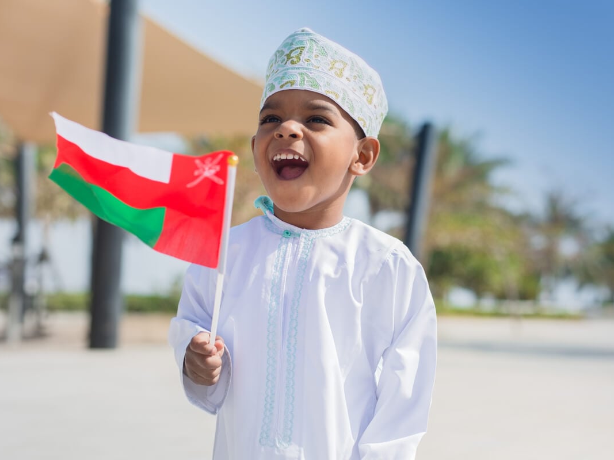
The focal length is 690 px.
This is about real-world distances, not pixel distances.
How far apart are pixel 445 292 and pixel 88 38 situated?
2521 cm

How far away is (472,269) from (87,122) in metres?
23.7

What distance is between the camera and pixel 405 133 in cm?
2114

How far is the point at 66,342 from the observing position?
8.54 meters

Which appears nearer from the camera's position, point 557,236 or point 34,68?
point 34,68

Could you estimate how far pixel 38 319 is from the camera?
9452 mm

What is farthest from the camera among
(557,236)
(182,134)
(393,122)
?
(557,236)

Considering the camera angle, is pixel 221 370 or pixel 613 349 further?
pixel 613 349

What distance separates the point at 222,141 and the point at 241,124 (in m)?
8.34

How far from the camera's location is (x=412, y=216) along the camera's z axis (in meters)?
10.8

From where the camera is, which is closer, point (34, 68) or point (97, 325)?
point (97, 325)

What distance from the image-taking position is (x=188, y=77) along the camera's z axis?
8.61m

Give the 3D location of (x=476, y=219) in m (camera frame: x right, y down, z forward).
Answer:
(6.54, -0.39, 26.70)

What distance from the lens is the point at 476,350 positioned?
11605mm

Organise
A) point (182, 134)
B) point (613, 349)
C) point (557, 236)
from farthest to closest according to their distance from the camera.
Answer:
point (557, 236) → point (613, 349) → point (182, 134)

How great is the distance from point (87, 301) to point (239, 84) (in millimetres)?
11576

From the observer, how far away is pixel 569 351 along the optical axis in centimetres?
1271

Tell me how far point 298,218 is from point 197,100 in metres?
7.65

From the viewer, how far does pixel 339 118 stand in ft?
5.61

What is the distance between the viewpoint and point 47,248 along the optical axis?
9.82 m

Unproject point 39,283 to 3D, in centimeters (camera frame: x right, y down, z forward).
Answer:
(-377, 76, 965)

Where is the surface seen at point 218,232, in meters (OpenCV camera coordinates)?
(-0.21, 0.01, 1.62)

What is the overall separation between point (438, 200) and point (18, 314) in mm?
18064
